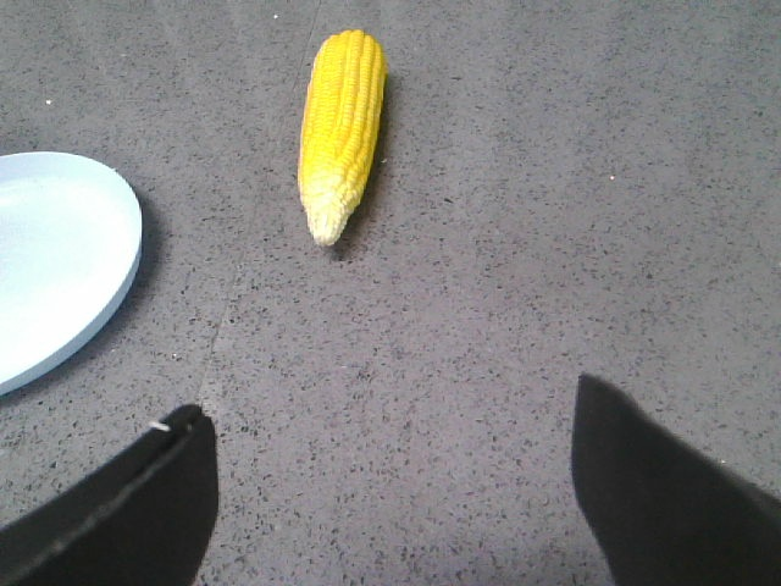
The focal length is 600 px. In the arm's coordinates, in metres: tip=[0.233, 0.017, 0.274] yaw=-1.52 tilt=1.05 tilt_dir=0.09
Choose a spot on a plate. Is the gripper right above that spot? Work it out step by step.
Plate: pixel (68, 213)
Going straight down, the gripper lands: below the image
Error right in the image: about -0.219 m
Error up in the image: about 0.234 m
Image right, in the arm's axes = (cos(yaw), sin(yaw)) = (cos(-1.52), sin(-1.52)) = (0.051, -0.999)
Image up, in the arm's axes = (-sin(yaw), cos(yaw)) = (0.999, 0.051)
Move = error right * image right + error up * image up = -0.219 * (0.051, -0.999) + 0.234 * (0.999, 0.051) = (0.223, 0.231) m
Target = tip + move = (0.233, 0.017) + (0.223, 0.231) = (0.456, 0.248) m
Distance to move = sqrt(0.223^2 + 0.231^2) = 0.321 m
Lined up (within 0.02 m)? 0.321 >= 0.02, so no
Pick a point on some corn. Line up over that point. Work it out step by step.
Corn: pixel (339, 127)
Going straight down, the gripper lands: below the image
Error right in the image: about -0.040 m
Error up in the image: about 0.256 m
Image right, in the arm's axes = (cos(yaw), sin(yaw)) = (cos(-1.52), sin(-1.52)) = (0.051, -0.999)
Image up, in the arm's axes = (-sin(yaw), cos(yaw)) = (0.999, 0.051)
Move = error right * image right + error up * image up = -0.040 * (0.051, -0.999) + 0.256 * (0.999, 0.051) = (0.254, 0.053) m
Target = tip + move = (0.233, 0.017) + (0.254, 0.053) = (0.487, 0.070) m
Distance to move = sqrt(0.254^2 + 0.053^2) = 0.259 m
Lined up before the move (within 0.02 m)? 0.259 >= 0.02, so no
